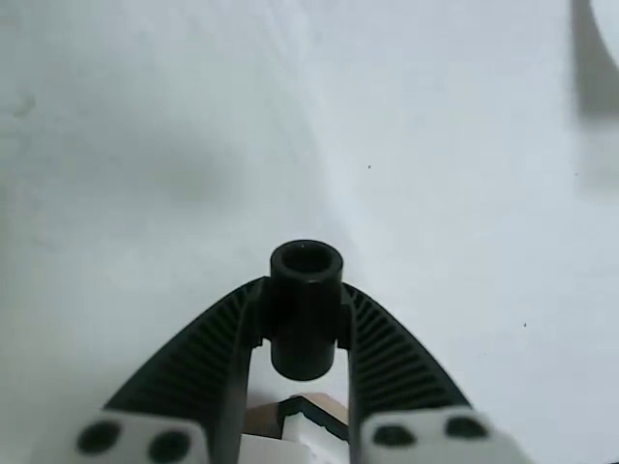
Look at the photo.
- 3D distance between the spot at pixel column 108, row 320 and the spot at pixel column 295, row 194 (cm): 11.6
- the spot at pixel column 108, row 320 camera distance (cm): 22.0
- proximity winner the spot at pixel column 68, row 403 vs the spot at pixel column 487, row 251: spot at pixel column 487, row 251
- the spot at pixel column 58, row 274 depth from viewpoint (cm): 21.1
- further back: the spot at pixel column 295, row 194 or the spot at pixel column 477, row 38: spot at pixel column 295, row 194
